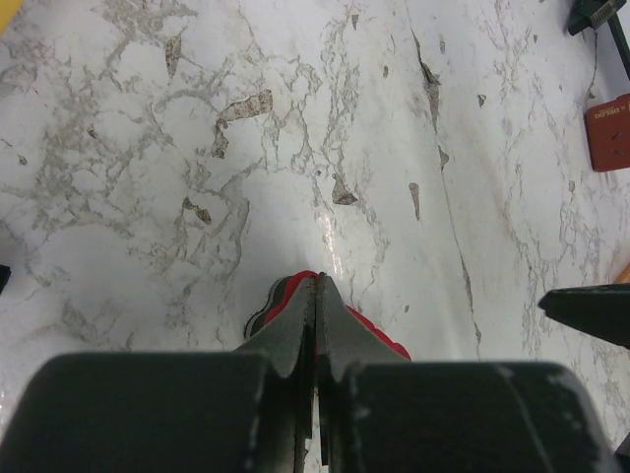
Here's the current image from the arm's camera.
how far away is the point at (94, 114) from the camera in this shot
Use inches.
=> approx. 5.1 inches
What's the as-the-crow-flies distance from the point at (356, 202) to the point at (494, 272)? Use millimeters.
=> approx. 118 millimeters
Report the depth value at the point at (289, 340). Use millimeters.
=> approx. 86 millimeters
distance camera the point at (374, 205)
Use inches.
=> approx. 7.7 inches
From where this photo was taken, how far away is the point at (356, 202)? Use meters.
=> approx. 0.189 meters
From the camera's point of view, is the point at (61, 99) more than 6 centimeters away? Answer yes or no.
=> yes
